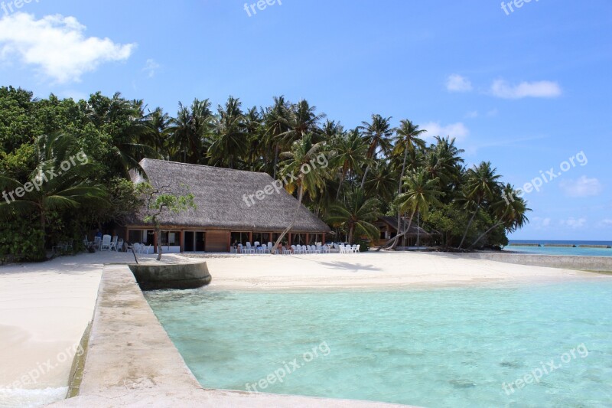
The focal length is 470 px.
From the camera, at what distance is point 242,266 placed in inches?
744

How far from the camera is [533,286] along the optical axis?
18516 millimetres

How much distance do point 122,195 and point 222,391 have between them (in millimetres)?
17926

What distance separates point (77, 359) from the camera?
5441 millimetres

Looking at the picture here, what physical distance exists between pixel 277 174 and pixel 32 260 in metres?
22.9

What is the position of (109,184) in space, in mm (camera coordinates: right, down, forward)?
(-8242, -835, 19859)

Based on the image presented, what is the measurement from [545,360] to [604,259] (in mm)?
22906

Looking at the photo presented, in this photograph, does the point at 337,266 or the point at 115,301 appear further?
the point at 337,266

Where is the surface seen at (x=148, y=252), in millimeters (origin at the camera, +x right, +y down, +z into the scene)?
(-6910, 2118, 20781)

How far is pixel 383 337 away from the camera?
888 cm

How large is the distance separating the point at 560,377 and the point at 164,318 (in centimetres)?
736

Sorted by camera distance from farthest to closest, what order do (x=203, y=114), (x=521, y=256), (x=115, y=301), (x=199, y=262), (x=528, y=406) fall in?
(x=203, y=114) → (x=521, y=256) → (x=199, y=262) → (x=115, y=301) → (x=528, y=406)

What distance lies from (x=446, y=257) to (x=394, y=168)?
14.5m

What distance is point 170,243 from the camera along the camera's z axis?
2303 centimetres

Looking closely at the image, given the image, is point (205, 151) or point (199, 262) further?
point (205, 151)

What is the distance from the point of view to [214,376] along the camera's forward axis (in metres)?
6.27

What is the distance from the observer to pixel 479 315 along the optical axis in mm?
11555

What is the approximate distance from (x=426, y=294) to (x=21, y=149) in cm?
1428

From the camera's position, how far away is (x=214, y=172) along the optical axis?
2781cm

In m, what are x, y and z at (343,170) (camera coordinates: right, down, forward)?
(2.57, -2.29, 32.12)

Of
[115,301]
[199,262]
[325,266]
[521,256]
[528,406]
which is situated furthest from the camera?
[521,256]

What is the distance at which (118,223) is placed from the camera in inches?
839

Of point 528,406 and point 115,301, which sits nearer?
point 528,406
